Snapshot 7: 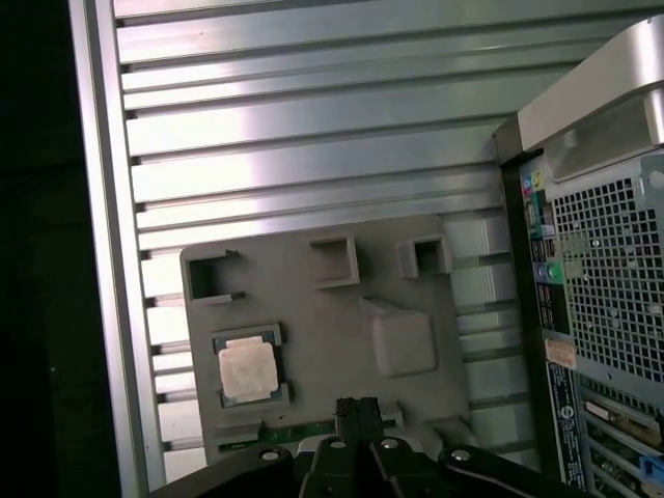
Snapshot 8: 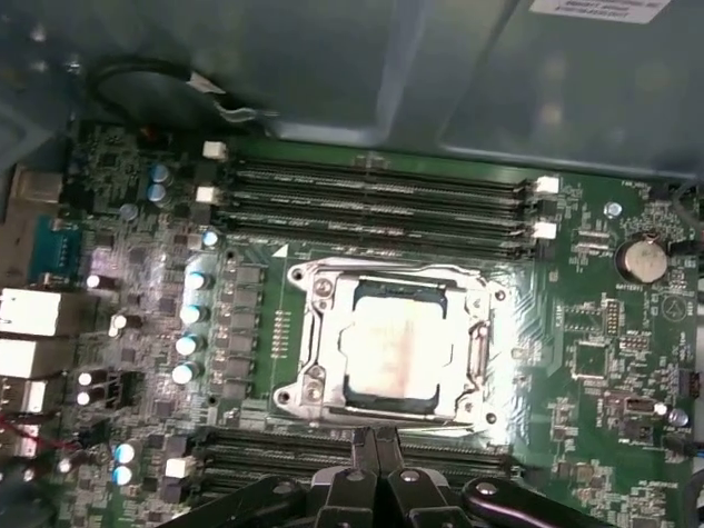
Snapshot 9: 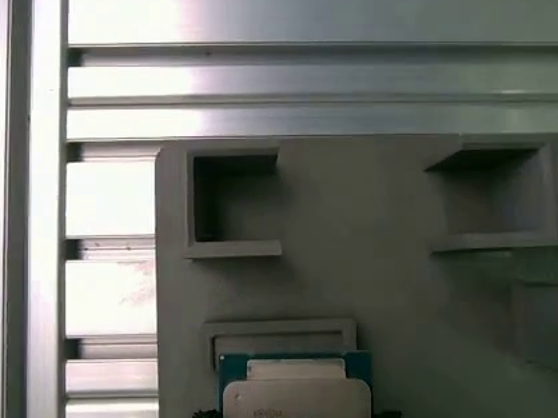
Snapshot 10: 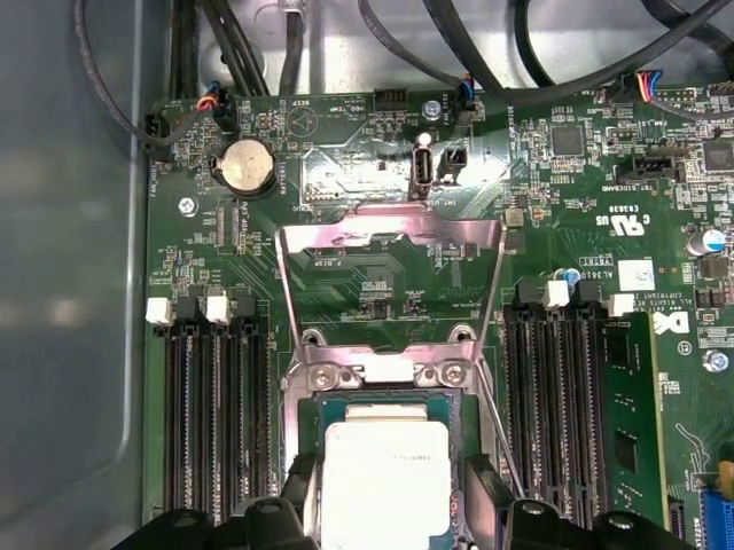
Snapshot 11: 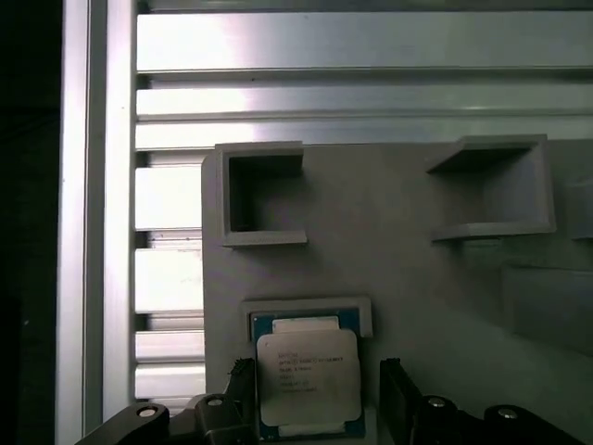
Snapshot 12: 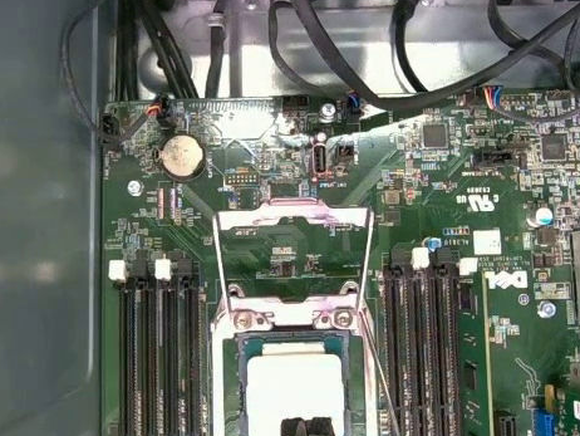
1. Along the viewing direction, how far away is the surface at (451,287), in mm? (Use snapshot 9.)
That's 209 mm.
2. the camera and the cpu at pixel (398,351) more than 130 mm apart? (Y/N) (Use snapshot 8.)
Y.
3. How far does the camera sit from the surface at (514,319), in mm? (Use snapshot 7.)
About 345 mm from the camera.
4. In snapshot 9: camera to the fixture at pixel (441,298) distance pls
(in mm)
Its depth is about 209 mm.
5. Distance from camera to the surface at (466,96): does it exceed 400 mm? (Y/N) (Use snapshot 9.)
N.
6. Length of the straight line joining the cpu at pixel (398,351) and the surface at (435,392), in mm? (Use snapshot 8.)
Around 25 mm, point to point.
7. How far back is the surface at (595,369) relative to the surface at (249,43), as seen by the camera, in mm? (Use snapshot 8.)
Looks like 63 mm.
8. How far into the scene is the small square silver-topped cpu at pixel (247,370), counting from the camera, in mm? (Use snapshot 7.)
I'd say 317 mm.
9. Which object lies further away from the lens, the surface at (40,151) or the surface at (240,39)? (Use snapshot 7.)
The surface at (40,151), by depth.
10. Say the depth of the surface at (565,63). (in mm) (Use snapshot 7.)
Roughly 351 mm from the viewpoint.
